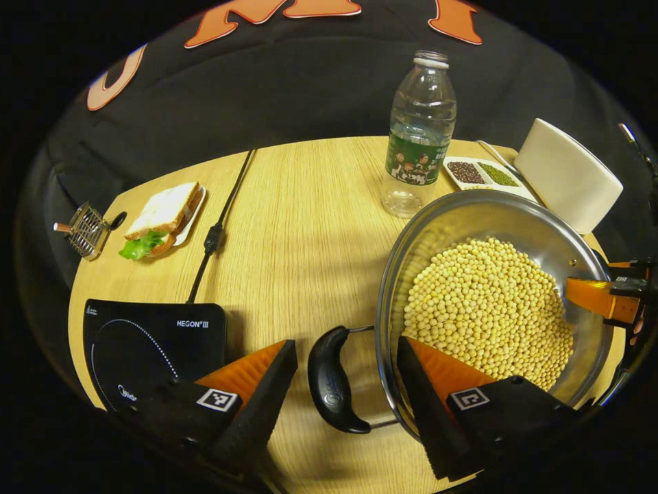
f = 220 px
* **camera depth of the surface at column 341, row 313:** 0.190 m
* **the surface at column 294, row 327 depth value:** 0.184 m
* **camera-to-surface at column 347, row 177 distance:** 0.312 m
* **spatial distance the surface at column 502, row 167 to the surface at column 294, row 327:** 0.445 m
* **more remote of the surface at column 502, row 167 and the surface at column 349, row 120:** the surface at column 349, row 120
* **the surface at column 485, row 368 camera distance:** 0.121 m
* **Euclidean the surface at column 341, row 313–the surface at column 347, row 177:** 0.223 m
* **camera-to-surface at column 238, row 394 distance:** 0.072 m
